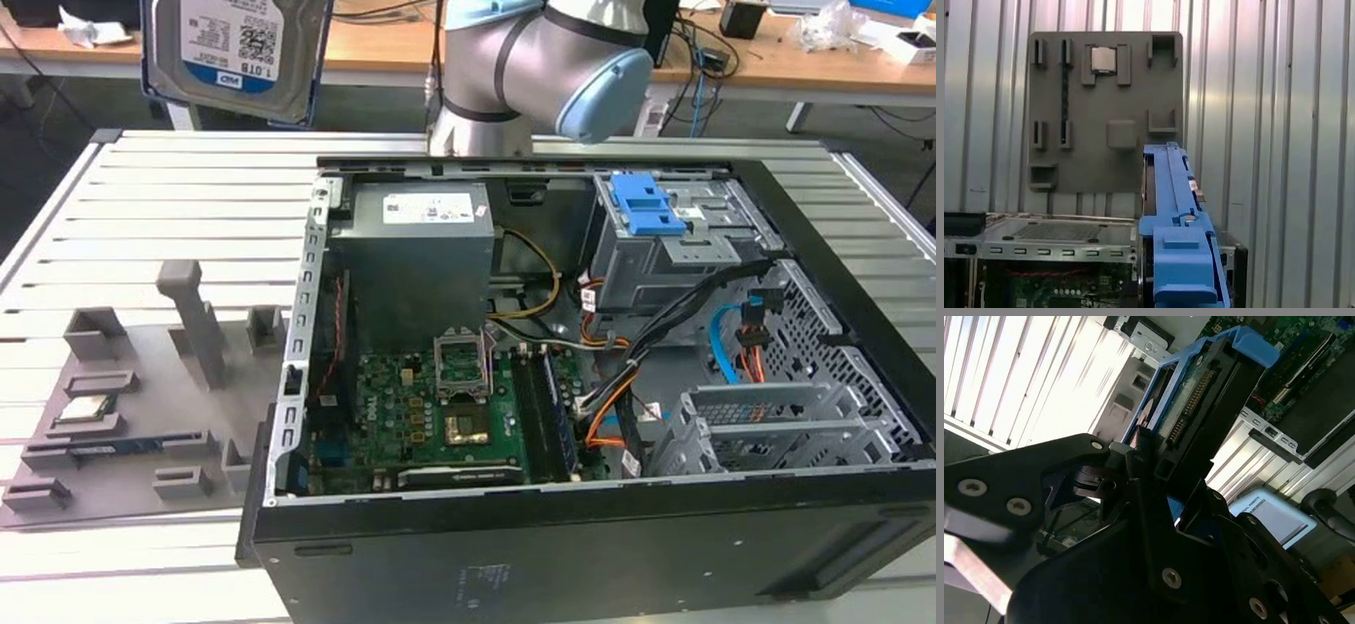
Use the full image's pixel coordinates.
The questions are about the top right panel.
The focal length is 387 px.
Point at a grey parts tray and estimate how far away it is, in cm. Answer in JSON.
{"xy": [1107, 108], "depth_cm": 52.2}
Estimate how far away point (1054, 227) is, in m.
0.428
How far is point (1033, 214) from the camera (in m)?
0.513
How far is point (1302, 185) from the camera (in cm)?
53.2
